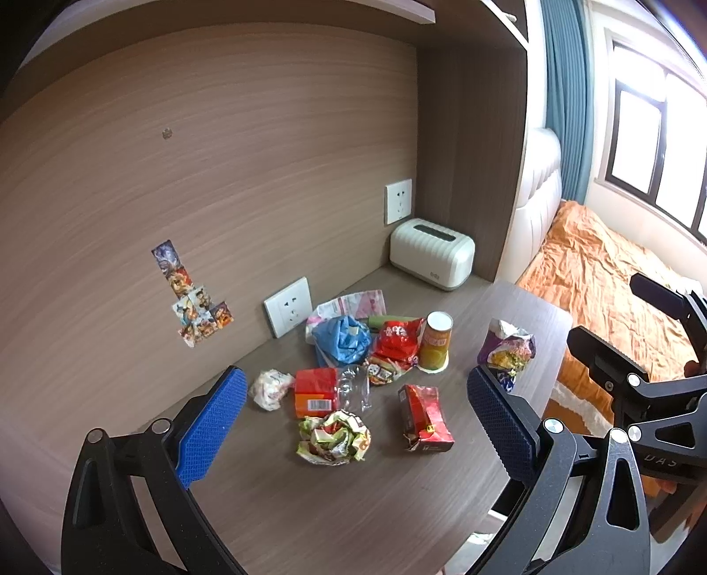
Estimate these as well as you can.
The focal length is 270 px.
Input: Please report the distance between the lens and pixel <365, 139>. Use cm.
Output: Pixel <365, 139> appears at a camera distance of 41.3 cm.
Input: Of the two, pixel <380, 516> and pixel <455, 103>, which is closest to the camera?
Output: Pixel <380, 516> and pixel <455, 103> differ in depth, and the closer of them is pixel <380, 516>.
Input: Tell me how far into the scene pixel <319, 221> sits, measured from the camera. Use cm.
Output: Seen from the camera, pixel <319, 221> lies at a depth of 43.0 cm.
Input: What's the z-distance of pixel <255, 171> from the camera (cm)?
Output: The range from the camera to pixel <255, 171> is 31.1 cm.
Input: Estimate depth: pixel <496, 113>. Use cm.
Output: The distance from the camera to pixel <496, 113> is 35.5 cm.
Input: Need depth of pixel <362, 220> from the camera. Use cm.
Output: The distance between the lens and pixel <362, 220> is 50.6 cm.
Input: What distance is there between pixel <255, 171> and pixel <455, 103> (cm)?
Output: Taking depth into account, pixel <255, 171> and pixel <455, 103> are 39.5 cm apart.
